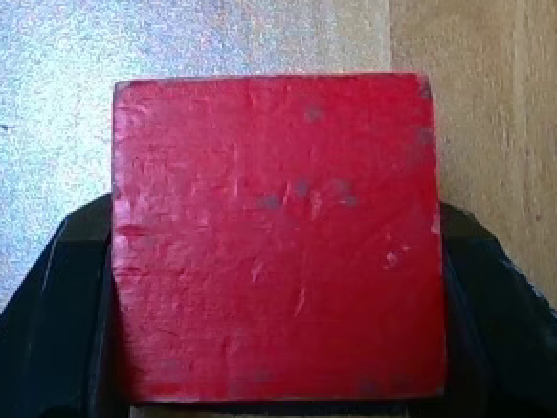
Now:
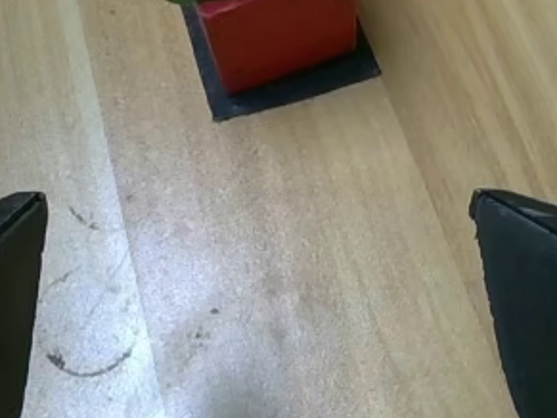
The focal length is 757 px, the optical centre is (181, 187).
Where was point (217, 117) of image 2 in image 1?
hidden
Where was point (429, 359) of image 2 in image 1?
out of view
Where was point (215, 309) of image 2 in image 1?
out of view
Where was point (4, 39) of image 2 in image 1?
out of view
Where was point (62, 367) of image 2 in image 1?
out of view
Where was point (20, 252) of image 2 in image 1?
on the gripper
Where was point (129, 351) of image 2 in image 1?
out of view
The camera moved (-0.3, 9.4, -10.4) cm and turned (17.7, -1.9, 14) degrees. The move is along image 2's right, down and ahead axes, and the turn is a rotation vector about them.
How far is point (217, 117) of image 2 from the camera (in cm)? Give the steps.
In image 1: hidden, so can't triangulate
Depth by eye ≈ 21.5 cm
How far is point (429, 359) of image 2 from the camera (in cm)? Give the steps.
In image 1: out of view, so can't triangulate
Depth by eye ≈ 17.9 cm
